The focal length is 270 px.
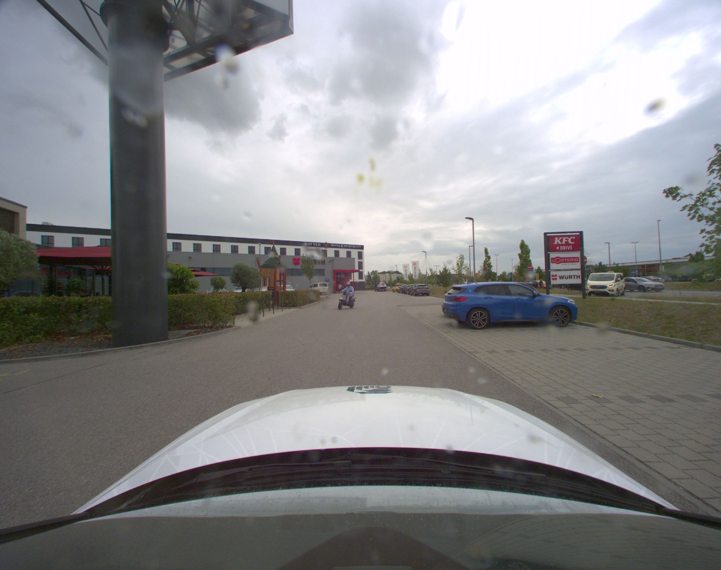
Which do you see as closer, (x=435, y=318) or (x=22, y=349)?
(x=22, y=349)

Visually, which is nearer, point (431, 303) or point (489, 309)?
point (489, 309)

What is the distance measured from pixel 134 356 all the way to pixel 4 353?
3.07m

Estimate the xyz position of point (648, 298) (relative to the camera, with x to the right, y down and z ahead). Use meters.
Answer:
(18.52, 0.97, 17.64)

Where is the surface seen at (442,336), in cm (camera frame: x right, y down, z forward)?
(220, 149, 773)

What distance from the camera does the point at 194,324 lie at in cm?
1004

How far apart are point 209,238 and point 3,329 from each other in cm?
6761

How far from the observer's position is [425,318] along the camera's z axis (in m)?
11.7

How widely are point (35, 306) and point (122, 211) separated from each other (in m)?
3.54

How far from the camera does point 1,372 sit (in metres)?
4.79

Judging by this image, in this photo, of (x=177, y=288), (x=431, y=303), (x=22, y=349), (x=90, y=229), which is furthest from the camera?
(x=90, y=229)

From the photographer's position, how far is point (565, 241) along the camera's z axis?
1757 centimetres

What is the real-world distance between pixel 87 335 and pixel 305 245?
71875mm

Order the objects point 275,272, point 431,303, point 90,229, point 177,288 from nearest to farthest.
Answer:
point 177,288, point 431,303, point 275,272, point 90,229

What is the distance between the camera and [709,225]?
8076 millimetres

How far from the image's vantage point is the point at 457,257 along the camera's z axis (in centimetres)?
3513

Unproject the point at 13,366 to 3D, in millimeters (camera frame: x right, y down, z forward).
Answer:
(-6785, 1589, 5203)

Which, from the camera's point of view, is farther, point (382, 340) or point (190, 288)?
point (190, 288)

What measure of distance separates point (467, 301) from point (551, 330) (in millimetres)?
2573

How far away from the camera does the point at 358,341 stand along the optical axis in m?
7.07

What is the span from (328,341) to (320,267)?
42960 millimetres

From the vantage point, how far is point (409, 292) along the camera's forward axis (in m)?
38.4

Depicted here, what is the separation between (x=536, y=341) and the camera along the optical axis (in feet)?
22.4
